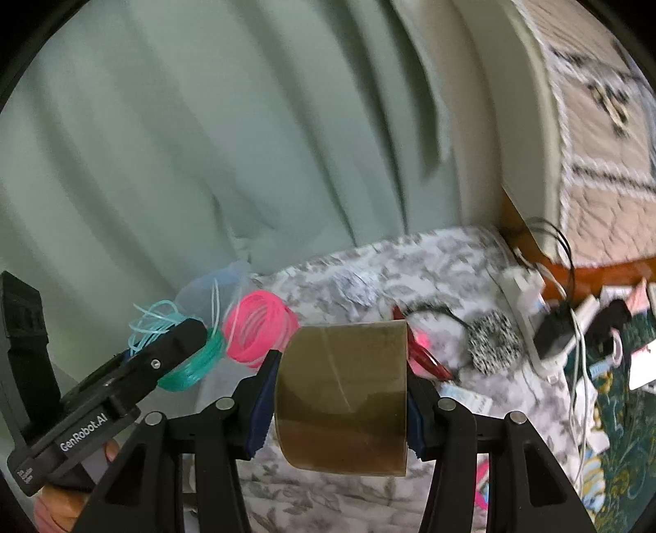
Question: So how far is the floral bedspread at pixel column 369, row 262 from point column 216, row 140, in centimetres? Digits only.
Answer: 38.9

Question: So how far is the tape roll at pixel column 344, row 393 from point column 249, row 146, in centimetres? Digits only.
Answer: 43.2

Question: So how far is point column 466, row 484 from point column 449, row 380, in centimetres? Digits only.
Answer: 28.0

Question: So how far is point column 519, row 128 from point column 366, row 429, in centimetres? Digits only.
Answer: 38.4

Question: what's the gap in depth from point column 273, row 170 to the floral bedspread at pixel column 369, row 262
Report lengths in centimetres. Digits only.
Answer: 11.0

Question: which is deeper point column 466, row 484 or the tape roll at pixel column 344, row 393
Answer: tape roll at pixel column 344, row 393

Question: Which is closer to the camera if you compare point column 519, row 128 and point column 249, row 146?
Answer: point column 519, row 128

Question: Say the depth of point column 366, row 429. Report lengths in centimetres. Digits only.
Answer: 8.5

